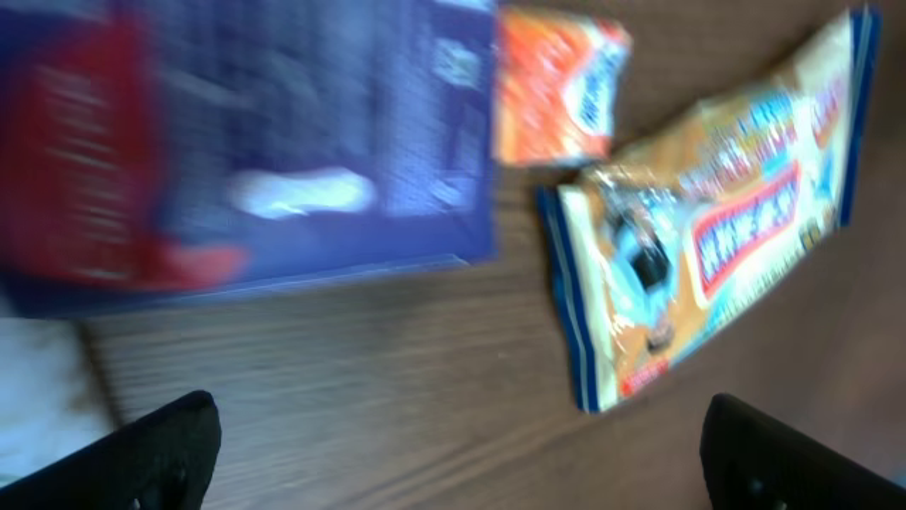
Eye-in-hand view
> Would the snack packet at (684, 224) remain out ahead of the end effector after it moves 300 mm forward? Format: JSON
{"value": false}
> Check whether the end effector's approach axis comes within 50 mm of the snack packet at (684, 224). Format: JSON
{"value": false}
